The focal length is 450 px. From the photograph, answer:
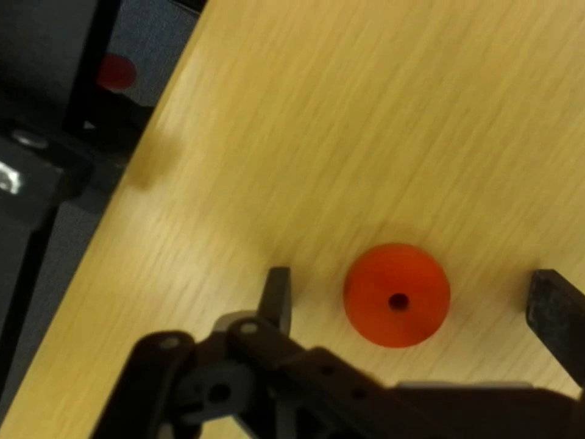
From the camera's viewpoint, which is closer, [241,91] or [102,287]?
[241,91]

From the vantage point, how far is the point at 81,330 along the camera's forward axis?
177 mm

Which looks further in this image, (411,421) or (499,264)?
(499,264)

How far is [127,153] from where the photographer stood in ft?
0.558

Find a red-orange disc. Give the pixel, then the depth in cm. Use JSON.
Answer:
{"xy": [397, 295], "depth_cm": 15.5}

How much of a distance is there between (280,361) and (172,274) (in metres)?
0.083

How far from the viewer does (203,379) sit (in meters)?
0.112

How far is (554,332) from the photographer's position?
0.136 metres

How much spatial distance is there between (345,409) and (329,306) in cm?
8.5

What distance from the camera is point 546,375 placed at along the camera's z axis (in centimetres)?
16.3

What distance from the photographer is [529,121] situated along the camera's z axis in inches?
5.60

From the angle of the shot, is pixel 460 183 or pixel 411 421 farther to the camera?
pixel 460 183

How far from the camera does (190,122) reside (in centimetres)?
15.3

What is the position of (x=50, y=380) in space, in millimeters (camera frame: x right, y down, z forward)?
(-95, 63, 184)

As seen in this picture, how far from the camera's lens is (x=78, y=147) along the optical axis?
13.6 cm

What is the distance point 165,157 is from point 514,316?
5.41 inches

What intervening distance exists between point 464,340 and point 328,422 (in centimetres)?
10.1

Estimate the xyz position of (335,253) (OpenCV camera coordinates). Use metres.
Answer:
(0.016, 0.012, 0.160)
